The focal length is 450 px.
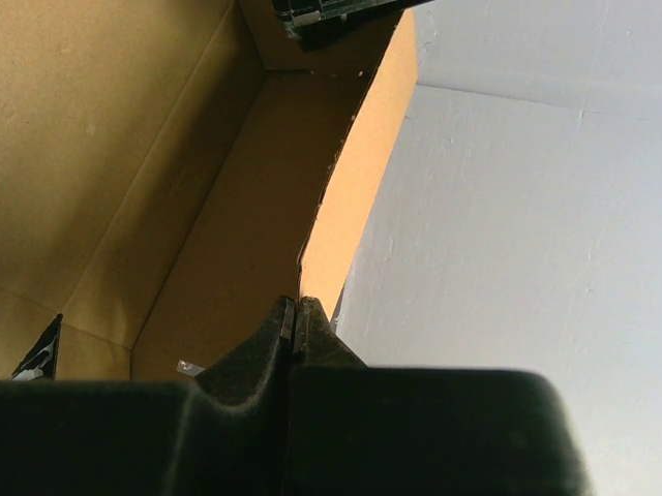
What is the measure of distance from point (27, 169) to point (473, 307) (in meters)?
0.526

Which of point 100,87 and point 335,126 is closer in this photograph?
point 100,87

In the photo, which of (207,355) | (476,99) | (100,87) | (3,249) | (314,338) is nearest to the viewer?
(314,338)

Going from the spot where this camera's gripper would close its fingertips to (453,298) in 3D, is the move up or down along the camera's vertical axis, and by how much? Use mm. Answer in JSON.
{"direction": "down", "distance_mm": 45}

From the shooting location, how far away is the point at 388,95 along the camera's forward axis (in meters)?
0.202

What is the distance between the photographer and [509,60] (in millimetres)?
547

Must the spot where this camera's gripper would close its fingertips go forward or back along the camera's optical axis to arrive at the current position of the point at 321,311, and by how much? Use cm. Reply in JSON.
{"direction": "back", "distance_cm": 2.7}

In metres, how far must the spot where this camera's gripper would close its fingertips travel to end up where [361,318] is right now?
0.476

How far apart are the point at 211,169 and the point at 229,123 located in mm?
28

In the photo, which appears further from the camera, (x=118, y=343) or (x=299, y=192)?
(x=299, y=192)

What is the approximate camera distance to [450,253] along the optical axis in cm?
57.9

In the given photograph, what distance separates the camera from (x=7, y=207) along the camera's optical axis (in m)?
0.136

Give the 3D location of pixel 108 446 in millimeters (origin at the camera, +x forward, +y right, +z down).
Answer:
(29, -15, 13)

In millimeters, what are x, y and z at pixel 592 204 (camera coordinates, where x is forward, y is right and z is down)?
(531, 306, -52)

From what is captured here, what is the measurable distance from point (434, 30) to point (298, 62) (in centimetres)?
39.0

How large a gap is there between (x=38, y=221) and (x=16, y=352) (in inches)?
1.81

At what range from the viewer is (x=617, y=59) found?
0.515 metres

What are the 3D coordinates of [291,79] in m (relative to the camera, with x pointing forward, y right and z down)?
(0.256, -0.023, -0.097)

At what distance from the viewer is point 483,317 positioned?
1.877 ft

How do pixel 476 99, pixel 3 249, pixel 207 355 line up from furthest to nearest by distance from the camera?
pixel 476 99 > pixel 207 355 > pixel 3 249

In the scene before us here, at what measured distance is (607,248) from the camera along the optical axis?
1.736 feet

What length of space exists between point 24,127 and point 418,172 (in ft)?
1.631

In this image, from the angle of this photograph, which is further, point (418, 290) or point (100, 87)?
point (418, 290)

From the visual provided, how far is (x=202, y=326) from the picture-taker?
0.201m

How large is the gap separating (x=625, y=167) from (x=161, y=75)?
1.728ft

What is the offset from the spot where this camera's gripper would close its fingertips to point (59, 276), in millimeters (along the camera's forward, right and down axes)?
(12, -88, -9)

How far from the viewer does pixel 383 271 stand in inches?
23.74
